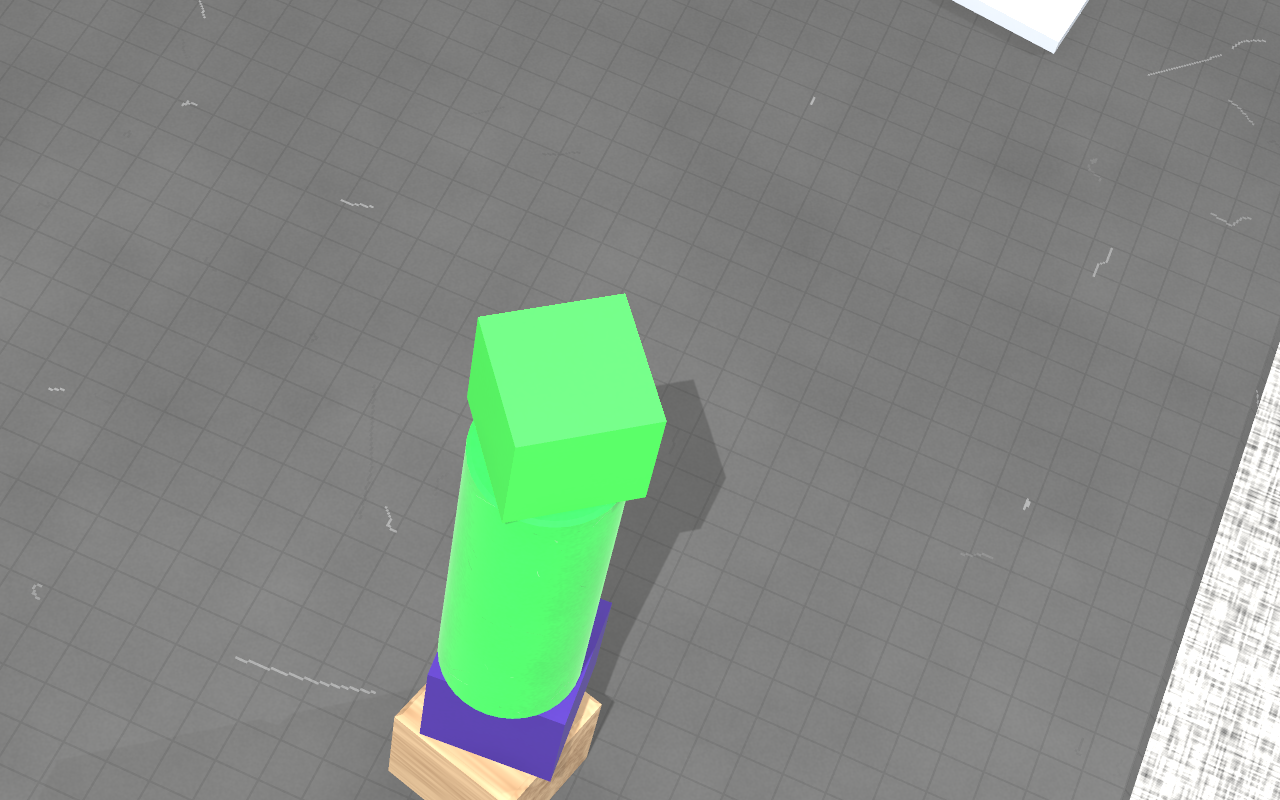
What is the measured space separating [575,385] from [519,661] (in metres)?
0.080

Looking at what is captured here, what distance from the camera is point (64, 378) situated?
57.1 centimetres

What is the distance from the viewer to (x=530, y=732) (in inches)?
19.06

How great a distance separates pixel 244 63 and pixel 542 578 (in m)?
0.249

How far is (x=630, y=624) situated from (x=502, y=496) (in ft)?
0.525

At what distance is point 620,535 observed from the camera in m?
0.568

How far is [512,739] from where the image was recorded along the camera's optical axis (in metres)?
0.490

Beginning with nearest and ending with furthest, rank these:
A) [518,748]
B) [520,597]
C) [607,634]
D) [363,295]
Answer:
[520,597] → [518,748] → [607,634] → [363,295]

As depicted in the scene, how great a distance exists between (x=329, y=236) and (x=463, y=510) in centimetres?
19.3

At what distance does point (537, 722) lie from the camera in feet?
1.572

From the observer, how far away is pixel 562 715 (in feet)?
1.565

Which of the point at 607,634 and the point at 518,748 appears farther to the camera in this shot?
the point at 607,634

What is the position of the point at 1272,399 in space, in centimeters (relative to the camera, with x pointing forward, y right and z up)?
(172.8, 45.1, 0.0)

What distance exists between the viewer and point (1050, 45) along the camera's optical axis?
66.3 centimetres

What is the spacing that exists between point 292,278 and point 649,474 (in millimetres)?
211

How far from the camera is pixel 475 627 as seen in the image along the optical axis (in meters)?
0.447

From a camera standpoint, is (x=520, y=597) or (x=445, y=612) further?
(x=445, y=612)

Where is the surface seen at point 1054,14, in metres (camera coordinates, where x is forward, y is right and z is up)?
(0.665, 0.114, 0.106)

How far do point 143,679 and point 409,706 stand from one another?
0.222 ft

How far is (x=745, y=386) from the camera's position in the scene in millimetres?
595

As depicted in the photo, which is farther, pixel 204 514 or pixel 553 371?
pixel 204 514

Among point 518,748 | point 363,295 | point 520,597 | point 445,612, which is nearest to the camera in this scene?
point 520,597

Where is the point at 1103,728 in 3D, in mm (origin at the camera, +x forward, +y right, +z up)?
(559, 107, -76)
